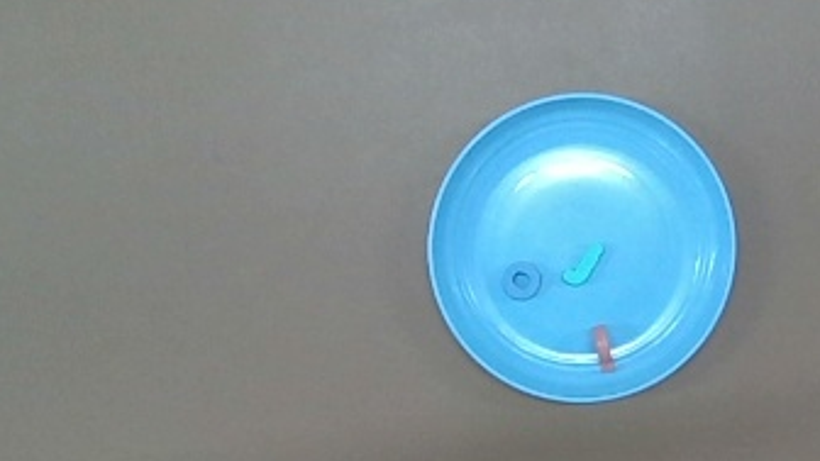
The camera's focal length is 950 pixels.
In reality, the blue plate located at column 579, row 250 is 0.199 meters wide.
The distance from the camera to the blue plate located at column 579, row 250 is 0.628 meters.
